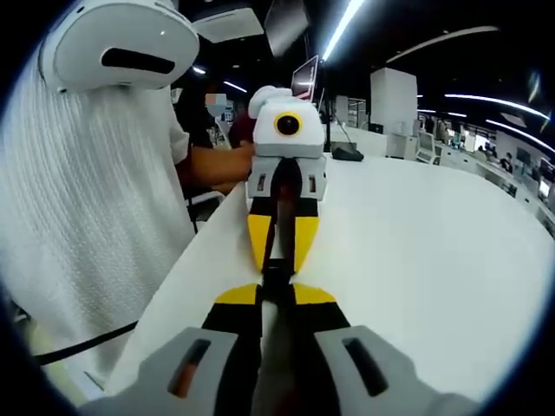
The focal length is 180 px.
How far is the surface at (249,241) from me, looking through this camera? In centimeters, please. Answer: Estimated at 18.2 centimeters.
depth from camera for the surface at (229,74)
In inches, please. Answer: Somewhere near 169.9 inches.
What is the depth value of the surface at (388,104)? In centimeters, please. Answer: 333.0 centimeters from the camera.
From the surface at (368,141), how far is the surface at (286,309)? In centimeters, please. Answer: Roughly 213.4 centimeters.
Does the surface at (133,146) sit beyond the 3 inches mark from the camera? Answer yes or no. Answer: Yes
